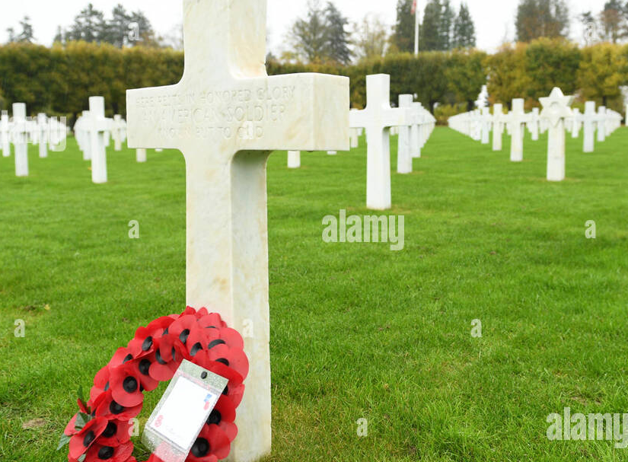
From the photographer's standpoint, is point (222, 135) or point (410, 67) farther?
point (410, 67)

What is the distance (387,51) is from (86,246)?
54798mm

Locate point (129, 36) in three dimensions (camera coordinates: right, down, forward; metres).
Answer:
(-18.87, -19.93, 75.51)

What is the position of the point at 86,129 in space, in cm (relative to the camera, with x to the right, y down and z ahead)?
(-530, -237, 1709)

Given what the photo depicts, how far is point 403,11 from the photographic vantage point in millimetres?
71145

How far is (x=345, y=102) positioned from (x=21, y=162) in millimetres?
16333

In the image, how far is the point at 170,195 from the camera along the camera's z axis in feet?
41.9

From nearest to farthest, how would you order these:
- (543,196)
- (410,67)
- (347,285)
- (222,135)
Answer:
(222,135)
(347,285)
(543,196)
(410,67)

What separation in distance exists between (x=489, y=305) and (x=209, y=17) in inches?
134

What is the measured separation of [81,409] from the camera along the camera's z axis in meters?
3.05

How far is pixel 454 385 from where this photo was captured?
4019 mm

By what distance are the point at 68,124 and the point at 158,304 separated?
39.1 m

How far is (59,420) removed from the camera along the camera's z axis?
378cm

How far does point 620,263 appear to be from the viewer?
6988 mm

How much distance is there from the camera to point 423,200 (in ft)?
38.1

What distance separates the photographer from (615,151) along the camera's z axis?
22619 millimetres

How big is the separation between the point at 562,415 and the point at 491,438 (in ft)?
1.62

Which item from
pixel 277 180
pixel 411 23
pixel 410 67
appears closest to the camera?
pixel 277 180

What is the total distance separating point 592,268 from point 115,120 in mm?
18011

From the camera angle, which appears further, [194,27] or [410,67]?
[410,67]

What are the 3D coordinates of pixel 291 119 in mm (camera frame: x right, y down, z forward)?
(-85, -442, 2843)

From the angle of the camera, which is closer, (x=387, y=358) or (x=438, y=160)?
(x=387, y=358)

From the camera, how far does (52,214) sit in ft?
36.8
